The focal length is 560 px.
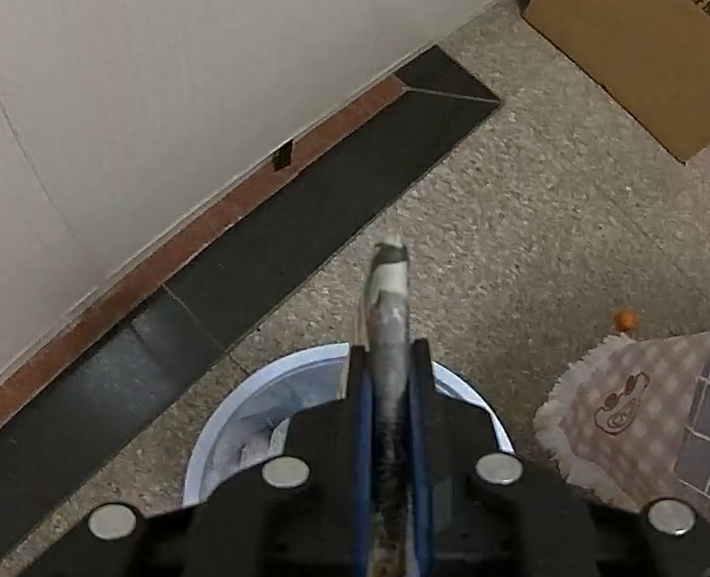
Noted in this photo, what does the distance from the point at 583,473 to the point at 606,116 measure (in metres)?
0.695

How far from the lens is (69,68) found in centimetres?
29.3

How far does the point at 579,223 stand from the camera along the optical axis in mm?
819

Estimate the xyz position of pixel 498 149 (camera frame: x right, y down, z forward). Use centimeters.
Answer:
(22.4, -21.4, 83.1)

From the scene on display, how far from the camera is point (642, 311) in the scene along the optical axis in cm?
79.4

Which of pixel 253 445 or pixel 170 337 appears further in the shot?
pixel 170 337

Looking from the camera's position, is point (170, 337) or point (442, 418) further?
point (170, 337)

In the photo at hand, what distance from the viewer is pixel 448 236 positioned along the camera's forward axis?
76.4cm

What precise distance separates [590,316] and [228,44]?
2.051 ft

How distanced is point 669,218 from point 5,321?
0.986 m

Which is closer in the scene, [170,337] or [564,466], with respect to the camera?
[564,466]

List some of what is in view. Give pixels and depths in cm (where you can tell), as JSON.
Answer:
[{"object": "pale blue trash bin", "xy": [234, 432]}, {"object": "folded printed newspaper", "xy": [385, 305], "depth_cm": 11.5}]

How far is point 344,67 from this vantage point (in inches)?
24.60

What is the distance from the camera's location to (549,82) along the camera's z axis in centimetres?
90.7

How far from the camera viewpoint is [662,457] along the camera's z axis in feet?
1.252

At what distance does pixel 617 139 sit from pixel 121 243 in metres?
0.828

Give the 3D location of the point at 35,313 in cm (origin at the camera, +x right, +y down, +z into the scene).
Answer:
(-32.1, 3.4, 49.7)

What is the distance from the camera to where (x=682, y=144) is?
896 millimetres
